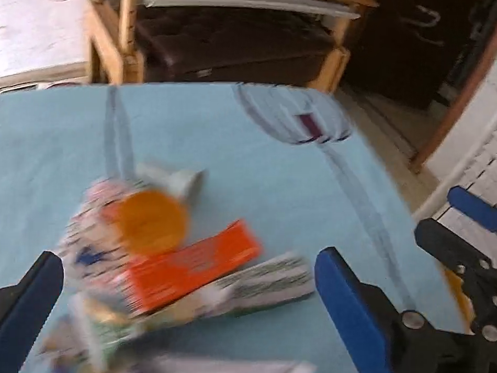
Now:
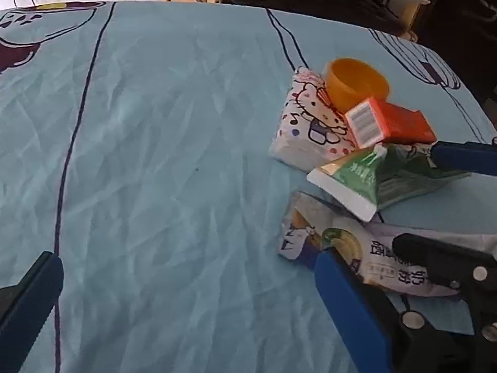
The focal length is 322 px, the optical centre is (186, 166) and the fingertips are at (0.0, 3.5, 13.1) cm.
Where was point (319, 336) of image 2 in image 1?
out of view
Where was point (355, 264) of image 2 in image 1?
out of view
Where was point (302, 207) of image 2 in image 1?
[56, 335]
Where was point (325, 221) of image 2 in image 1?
[76, 347]
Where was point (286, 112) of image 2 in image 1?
[62, 241]
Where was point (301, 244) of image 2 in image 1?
[50, 362]
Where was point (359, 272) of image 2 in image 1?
out of view
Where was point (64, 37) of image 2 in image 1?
out of view
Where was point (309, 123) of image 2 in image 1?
[80, 252]
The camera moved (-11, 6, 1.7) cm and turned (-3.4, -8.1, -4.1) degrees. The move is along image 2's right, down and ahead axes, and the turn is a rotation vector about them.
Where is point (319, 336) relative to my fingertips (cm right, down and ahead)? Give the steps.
Same point in image 1: out of view, so can't triangulate
Depth ≈ 11.8 cm
Right of the camera ≈ 5.8 cm
Down from the camera ≈ 7.4 cm
From the fingertips = (right, down, depth) − fingertips = (5.8, 7.4, 11.8) − (0.0, 3.5, 13.1) = (5.8, 3.9, -1.3) cm
Between the fingers? no
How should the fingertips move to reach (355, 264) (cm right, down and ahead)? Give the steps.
Same point in image 1: out of view, so can't triangulate
Depth ≈ 13.1 cm
Right of the camera ≈ 7.9 cm
Down from the camera ≈ 4.6 cm
From the fingertips = (right, down, depth) − fingertips = (7.9, 4.6, 13.1) − (0.0, 3.5, 13.1) = (7.9, 1.1, 0.0) cm
Between the fingers? no
